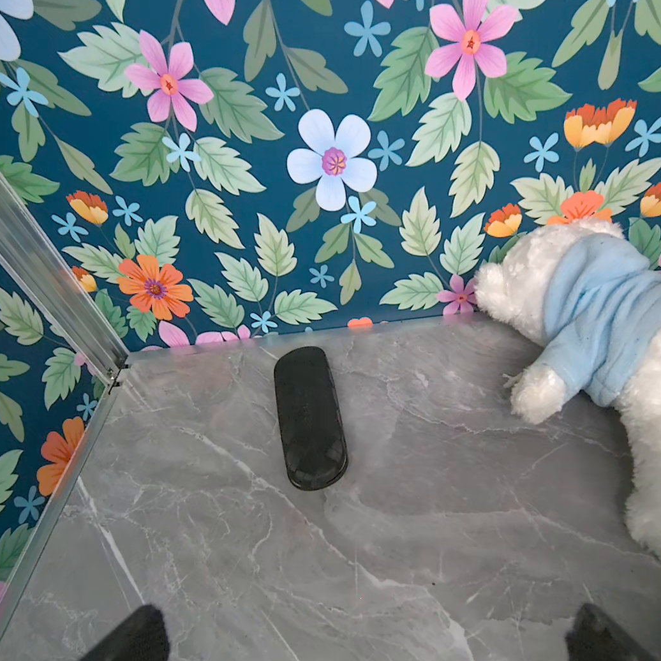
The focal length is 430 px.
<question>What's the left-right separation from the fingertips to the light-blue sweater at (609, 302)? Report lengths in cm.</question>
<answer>Approximately 19.3 centimeters to the right.</answer>
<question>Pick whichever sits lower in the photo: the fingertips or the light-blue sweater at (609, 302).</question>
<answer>The fingertips are lower in the photo.</answer>
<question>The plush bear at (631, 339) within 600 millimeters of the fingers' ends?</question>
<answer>yes</answer>
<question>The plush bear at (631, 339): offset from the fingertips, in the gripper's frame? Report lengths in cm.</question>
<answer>Shift 20.0 centimeters to the right, 3.4 centimeters down and 24.9 centimeters forward.</answer>
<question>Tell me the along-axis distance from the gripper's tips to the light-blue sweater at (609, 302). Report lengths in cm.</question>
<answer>Close to 27.7 centimeters.</answer>
